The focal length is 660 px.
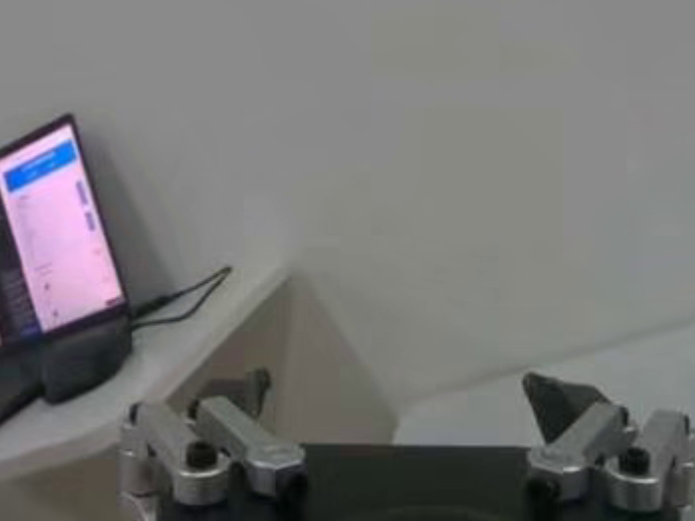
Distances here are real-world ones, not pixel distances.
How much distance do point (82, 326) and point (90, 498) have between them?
12.44 inches

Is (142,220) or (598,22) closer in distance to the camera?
(598,22)

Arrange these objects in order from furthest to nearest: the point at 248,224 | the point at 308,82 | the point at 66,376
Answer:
the point at 248,224 → the point at 308,82 → the point at 66,376

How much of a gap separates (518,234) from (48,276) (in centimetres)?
54.8

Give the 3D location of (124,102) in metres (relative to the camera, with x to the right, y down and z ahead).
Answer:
(-0.256, -0.182, 0.758)

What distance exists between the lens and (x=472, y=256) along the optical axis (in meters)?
0.698

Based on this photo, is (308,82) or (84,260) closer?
(308,82)

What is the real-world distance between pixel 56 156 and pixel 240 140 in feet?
0.733

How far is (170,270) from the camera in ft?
2.660

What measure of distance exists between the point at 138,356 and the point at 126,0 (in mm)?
393

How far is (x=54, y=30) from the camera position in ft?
2.475

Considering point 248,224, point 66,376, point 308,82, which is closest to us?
point 66,376

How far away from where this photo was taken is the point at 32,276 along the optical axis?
806 mm

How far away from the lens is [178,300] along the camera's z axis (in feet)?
2.505

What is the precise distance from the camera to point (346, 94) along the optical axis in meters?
0.682

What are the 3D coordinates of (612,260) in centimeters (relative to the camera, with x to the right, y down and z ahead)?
(26.9, 0.0, 65.7)

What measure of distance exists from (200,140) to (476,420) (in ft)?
1.398

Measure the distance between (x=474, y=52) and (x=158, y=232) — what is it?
425 millimetres

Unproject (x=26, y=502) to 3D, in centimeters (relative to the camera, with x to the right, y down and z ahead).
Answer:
(-46.9, 35.2, 99.9)

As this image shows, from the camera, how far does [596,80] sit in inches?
23.98

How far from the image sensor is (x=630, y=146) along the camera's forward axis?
24.36 inches

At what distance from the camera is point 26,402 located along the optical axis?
58.7 cm

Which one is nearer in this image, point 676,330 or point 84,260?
point 676,330
